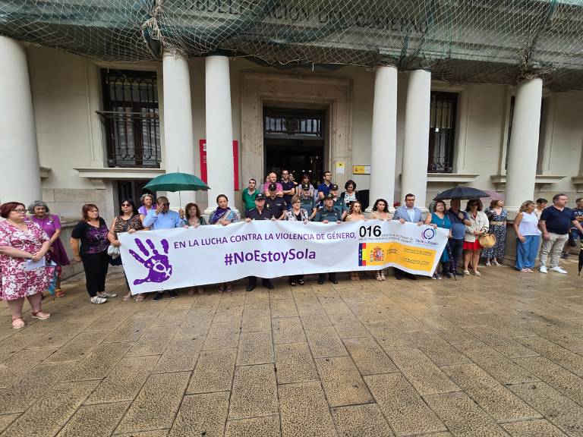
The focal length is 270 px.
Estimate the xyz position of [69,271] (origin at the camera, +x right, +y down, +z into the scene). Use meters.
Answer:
(-4.77, 1.15, 5.71)

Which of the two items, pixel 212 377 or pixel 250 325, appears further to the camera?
pixel 250 325

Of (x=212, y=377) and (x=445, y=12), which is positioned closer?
(x=212, y=377)

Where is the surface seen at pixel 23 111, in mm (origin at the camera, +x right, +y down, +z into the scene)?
(-5771, -2300, 5738)

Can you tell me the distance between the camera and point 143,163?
335 inches

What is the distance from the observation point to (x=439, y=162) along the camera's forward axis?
9.95 metres

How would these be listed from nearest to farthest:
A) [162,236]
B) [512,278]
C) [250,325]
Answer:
[250,325]
[162,236]
[512,278]

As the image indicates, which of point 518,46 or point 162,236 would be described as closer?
point 162,236

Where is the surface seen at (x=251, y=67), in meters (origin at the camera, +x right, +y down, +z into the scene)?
(-1.22, -4.64, 8.15)

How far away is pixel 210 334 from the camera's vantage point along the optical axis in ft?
10.6

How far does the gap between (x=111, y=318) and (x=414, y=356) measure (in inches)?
155

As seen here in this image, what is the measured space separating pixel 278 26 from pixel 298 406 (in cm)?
668

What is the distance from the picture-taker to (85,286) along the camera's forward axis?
5.23 meters

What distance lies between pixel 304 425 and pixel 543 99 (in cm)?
1405

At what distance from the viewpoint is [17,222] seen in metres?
3.46

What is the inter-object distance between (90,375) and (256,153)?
23.0 feet

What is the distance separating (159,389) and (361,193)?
7527 millimetres

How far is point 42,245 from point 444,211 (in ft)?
22.7

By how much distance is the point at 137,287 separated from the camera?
4348 millimetres

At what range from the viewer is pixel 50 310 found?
406 cm

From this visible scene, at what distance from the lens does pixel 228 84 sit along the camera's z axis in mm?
6285

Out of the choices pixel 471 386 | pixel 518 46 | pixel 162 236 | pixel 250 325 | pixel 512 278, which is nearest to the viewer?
pixel 471 386

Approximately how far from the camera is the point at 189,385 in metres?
2.34
